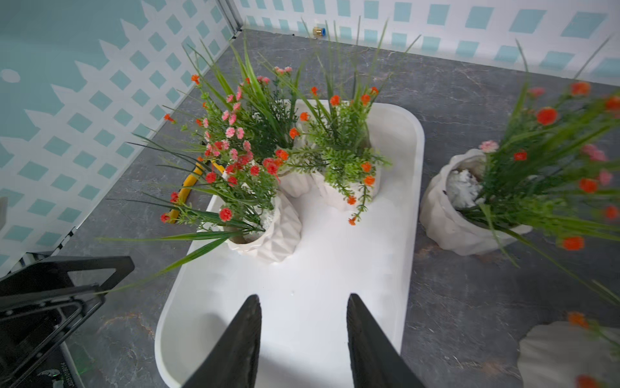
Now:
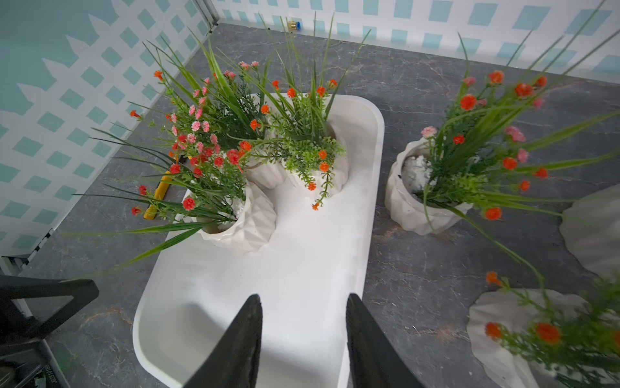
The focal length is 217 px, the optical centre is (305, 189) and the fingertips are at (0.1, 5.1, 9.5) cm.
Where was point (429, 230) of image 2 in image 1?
[473, 251]
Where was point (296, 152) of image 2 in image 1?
[334, 163]
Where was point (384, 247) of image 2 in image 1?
[420, 266]
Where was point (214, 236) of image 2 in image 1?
[242, 246]
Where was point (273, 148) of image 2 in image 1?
[307, 158]
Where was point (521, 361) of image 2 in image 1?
out of view
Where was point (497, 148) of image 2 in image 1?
[567, 167]
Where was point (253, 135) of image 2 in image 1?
[283, 142]
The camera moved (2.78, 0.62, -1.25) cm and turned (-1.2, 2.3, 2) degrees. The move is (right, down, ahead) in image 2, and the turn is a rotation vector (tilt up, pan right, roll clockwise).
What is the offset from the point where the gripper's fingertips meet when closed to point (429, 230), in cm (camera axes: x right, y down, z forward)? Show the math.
In image 1: (473, 251)
Lens distortion: small
Corrected for the turn = (473, 251) rotated by (1.2, -2.3, -2) degrees = (461, 239)
Shift in x = 461 - 429 = 32 px
Pixels from centre = 461 - 305 = 156 px
Depth = (focal length × move right - pixels from centre × move ahead) / shift = (217 × 2.78 - 156 × (-1.25)) / 32 = (603.26 - (-195)) / 32 = 798.26 / 32 = 24.9 cm
Right of the camera ≈ 14.3 cm
Down from the camera ≈ 4.5 cm
Offset = (right, down, depth) - fingertips = (14.3, 4.5, 24.9) - (0.1, 5.1, 9.5) = (14.2, -0.6, 15.4) cm
Would closing now pinch that exact spot? no
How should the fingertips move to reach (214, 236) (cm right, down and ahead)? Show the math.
In image 1: (242, 246)
Lens distortion: small
Corrected for the turn = (242, 246) rotated by (1.2, -2.3, -2) degrees = (235, 244)
Shift in x = 235 - 214 = 21 px
Pixels from centre = 235 - 305 = -70 px
Depth = (focal length × move right - pixels from centre × move ahead) / shift = (217 × 2.78 - (-70) × (-1.25)) / 21 = (603.26 - 87.5) / 21 = 515.76 / 21 = 24.6 cm
Right of the camera ≈ -10.2 cm
Down from the camera ≈ 5.0 cm
Offset = (right, down, depth) - fingertips = (-10.2, 5.0, 24.6) - (0.1, 5.1, 9.5) = (-10.3, -0.1, 15.1) cm
Would closing now pinch that exact spot? no
